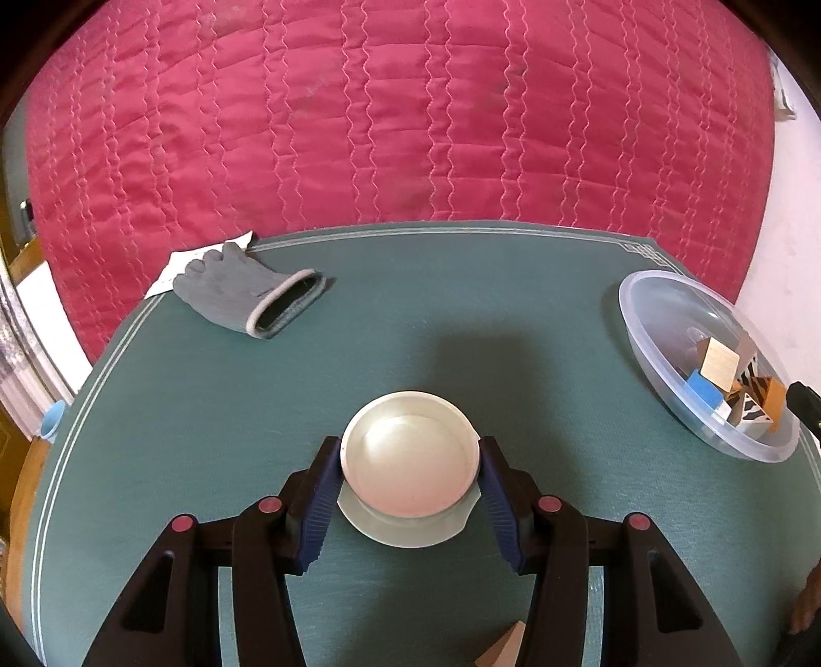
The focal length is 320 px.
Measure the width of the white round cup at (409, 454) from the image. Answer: I'd say 1.9 inches.
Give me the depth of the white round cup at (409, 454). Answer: Around 4.2 inches.
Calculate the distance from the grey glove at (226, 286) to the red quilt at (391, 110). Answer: It's about 11.0 inches.
